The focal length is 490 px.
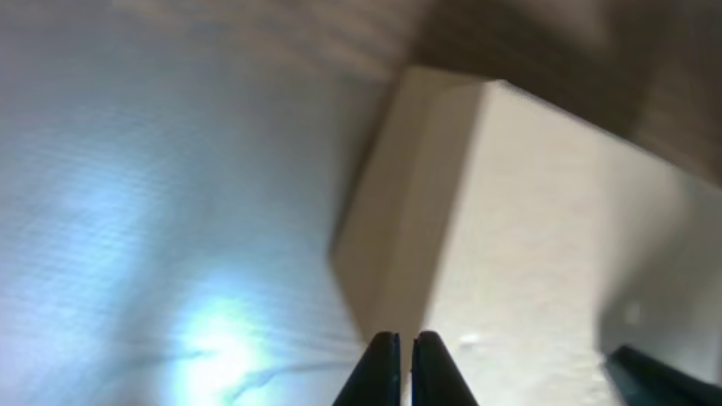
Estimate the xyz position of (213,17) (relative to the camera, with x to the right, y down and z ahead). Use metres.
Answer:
(-0.073, -0.093, 0.246)

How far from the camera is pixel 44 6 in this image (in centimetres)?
22.8

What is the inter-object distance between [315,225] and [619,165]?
0.17 m

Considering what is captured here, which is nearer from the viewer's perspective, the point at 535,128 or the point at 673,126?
the point at 535,128

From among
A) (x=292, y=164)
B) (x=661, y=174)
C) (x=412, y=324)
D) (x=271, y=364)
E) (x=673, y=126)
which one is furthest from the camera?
(x=673, y=126)

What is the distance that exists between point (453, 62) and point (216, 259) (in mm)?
182

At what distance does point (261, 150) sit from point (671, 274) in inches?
8.96

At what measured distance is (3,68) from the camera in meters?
0.23

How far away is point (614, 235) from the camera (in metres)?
0.22

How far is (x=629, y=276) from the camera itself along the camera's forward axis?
22.3 cm

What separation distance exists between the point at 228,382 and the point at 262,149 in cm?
15.6

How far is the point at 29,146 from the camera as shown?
0.808 ft

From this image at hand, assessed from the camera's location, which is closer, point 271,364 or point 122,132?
point 122,132

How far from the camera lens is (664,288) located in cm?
23.5

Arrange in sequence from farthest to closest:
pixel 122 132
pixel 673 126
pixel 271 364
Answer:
pixel 673 126, pixel 271 364, pixel 122 132

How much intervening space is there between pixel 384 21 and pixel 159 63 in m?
0.12

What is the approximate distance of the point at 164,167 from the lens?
0.27m

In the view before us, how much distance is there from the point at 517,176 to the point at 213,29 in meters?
0.17

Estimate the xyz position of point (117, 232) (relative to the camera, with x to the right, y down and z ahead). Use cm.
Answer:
(-12.9, 1.6, 27.2)

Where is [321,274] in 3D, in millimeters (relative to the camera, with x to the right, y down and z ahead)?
(-24, 45, 313)

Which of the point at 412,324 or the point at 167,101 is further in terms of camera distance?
the point at 167,101

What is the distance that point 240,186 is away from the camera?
11.02 inches

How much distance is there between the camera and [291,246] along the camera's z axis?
0.988 feet
